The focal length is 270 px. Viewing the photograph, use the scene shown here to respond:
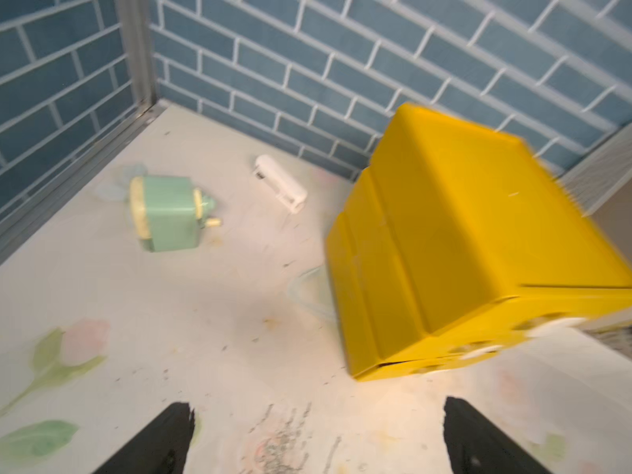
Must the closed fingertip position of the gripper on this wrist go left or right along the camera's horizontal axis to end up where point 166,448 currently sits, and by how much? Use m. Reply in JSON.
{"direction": "left", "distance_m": 0.043}

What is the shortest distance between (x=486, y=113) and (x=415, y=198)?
35.9cm

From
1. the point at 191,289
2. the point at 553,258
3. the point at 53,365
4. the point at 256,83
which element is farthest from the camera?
the point at 256,83

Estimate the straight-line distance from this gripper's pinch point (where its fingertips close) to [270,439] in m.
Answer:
0.24

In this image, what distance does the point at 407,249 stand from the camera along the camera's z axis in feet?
0.81

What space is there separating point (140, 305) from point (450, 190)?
343mm

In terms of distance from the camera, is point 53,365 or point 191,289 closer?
point 53,365

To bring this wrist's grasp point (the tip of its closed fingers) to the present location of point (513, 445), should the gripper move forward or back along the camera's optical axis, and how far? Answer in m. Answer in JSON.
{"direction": "back", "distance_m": 0.027}

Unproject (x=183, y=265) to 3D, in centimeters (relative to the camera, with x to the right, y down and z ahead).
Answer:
(-17.5, 3.7, 35.0)

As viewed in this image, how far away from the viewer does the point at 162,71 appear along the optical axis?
1.746 feet

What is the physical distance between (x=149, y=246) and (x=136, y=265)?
0.084 feet

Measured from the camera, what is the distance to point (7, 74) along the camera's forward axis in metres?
0.34

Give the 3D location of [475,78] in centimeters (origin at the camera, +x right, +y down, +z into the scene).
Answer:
(26.1, -24.2, 45.0)

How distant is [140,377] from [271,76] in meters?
0.48

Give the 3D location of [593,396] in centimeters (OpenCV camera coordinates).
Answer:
(51.8, 27.8, 47.6)

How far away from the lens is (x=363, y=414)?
316mm

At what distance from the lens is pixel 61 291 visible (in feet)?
0.94

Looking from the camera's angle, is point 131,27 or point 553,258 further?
point 131,27

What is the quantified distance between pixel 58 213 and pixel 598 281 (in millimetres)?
566

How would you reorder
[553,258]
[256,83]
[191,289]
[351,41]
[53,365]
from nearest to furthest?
[553,258] → [53,365] → [191,289] → [351,41] → [256,83]

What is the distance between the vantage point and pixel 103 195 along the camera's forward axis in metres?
0.38

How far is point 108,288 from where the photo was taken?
0.30 metres

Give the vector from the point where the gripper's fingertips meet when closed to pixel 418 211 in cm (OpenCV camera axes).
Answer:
(9.1, -7.6, 14.8)

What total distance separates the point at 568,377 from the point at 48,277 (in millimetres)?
810

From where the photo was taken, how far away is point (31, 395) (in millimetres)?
231

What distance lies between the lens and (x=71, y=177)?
37.8cm
